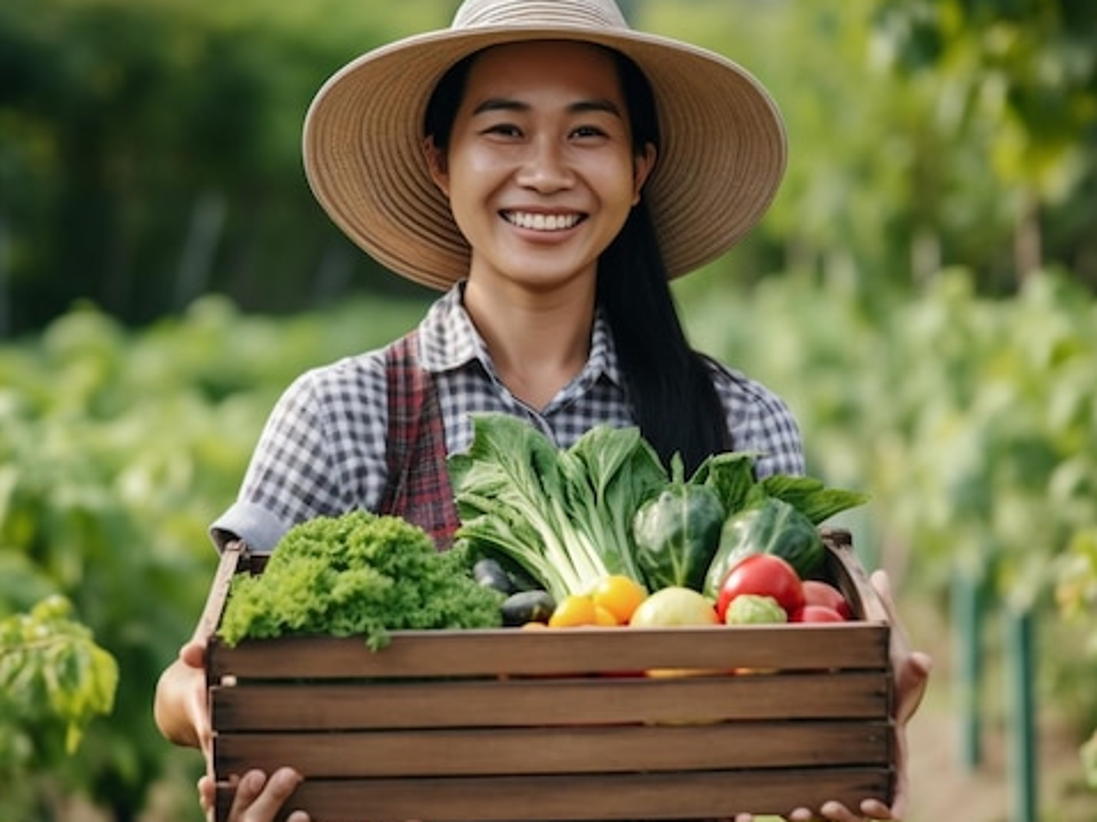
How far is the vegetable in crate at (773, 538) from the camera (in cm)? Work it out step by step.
Edges: (704, 582), (824, 555)
Real size ≈ 16.8 cm
Apparent size = √((824 − 704)² + (582 − 555)²) = 123 px
Focal length ≈ 1780 px
Distance from the camera = focal length × real size / apparent size = 1780 × 16.8 / 123 = 243.1 cm
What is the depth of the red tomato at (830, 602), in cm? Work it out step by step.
Edges: (804, 607), (851, 607)
Real size ≈ 6.3 cm
Apparent size = 851 − 804 = 47 px
Distance from the camera = focal length × real size / apparent size = 1780 × 6.3 / 47 = 238.6 cm
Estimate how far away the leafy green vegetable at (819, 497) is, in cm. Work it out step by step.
Edges: (760, 481), (853, 509)
Real size ≈ 14.1 cm
Apparent size = √((853 − 760)² + (509 − 481)²) = 97 px
Distance from the camera = focal length × real size / apparent size = 1780 × 14.1 / 97 = 258.7 cm
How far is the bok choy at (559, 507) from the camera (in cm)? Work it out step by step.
Edges: (450, 479), (668, 479)
Real size ≈ 31.7 cm
Apparent size = 668 − 450 = 218 px
Distance from the camera = focal length × real size / apparent size = 1780 × 31.7 / 218 = 258.8 cm
